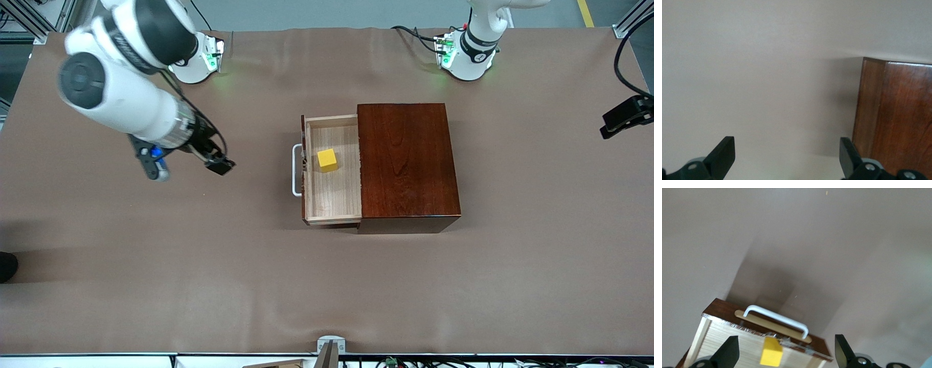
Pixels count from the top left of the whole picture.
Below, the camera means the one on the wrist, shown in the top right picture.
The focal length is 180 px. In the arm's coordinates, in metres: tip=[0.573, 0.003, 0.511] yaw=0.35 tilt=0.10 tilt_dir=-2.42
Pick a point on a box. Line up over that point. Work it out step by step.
Box: at (903, 119)
Going straight down, the gripper lands at: (808, 78)
Error right in the picture ≈ 0.249 m
Error up in the picture ≈ -0.081 m
Picture right, in the arm's axes = (cos(yaw), sin(yaw)) = (cos(0.35), sin(0.35)) = (0.939, 0.343)
Picture up, in the arm's axes = (-sin(yaw), cos(yaw)) = (-0.343, 0.939)
Move = error right × picture right + error up × picture up = 0.249 × (0.939, 0.343) + (-0.081) × (-0.343, 0.939) = (0.262, 0.009) m
New position = tip + move = (0.573, 0.003) + (0.262, 0.009) = (0.835, 0.012) m
Length of the move = √(0.262² + 0.009²) = 0.262 m
Lined up before moving (within 0.02 m)? 0.262 ≥ 0.02, so no
